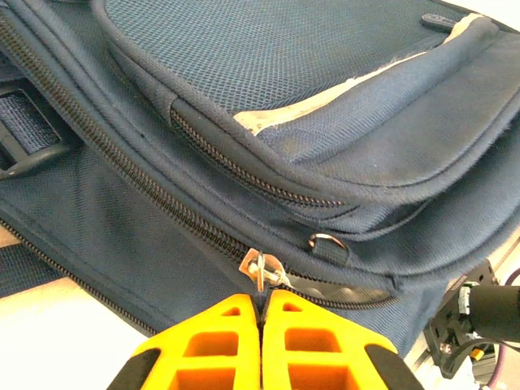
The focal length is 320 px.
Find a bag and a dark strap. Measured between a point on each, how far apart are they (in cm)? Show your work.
Bag: pixel (171, 93), depth ≈ 10.3 cm
Dark strap: pixel (22, 271), depth ≈ 16.2 cm
Offset in the image plane ≈ 11.9 cm
Depth offset = 16.2 - 10.3 = 5.9 cm
Distance = √(offset in the image plane² + depth offset²) = √(11.9² + 5.9²) = 13.3 cm
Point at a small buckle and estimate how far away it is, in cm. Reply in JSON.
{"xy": [11, 162], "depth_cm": 15.0}
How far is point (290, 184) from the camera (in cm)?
9.7
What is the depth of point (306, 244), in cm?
10.5
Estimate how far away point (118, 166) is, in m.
0.11
